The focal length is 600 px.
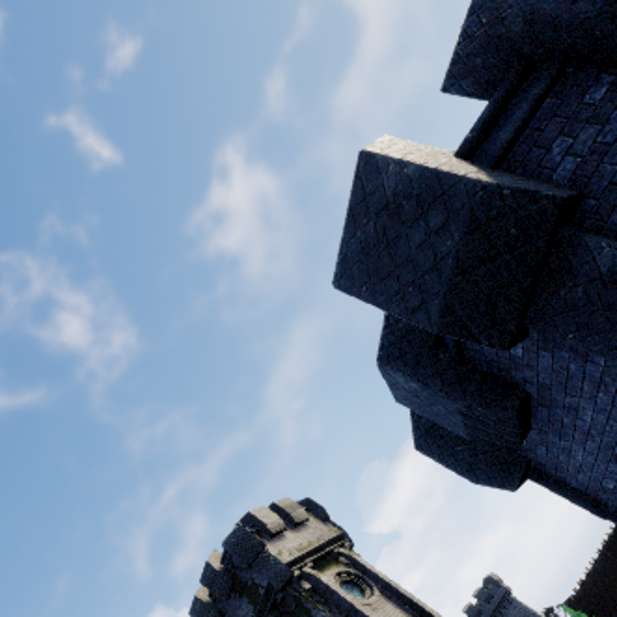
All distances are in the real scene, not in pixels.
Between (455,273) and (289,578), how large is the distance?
2570cm

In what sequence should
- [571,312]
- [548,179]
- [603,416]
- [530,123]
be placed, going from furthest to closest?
[603,416], [530,123], [548,179], [571,312]

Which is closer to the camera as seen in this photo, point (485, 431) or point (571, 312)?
point (571, 312)

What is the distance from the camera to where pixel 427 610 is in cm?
2810

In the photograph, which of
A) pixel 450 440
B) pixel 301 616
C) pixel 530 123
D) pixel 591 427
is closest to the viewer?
pixel 530 123

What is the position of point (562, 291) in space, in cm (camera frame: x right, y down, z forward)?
(209, -10, 514)

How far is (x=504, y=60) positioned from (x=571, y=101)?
3.30ft

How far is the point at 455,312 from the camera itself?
5.42 meters

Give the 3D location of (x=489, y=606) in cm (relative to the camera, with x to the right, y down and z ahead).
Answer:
(2331, 3860, 7428)

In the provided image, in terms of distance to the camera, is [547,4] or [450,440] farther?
[450,440]

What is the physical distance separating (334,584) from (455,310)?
84.8ft

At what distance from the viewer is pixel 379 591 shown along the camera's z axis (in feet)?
95.2

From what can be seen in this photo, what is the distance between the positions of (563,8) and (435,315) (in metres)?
2.90

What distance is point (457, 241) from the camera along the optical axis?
206 inches

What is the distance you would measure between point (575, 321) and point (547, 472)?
493cm

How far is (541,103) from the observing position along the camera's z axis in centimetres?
591

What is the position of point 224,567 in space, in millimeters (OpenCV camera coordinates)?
(-4185, 13172, 28576)

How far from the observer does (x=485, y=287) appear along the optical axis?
5.28 metres

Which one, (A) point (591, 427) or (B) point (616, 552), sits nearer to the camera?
(A) point (591, 427)

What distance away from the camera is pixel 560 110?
19.2 feet

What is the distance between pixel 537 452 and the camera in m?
8.59

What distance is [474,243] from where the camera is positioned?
5193 millimetres

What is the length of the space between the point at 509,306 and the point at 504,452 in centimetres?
483
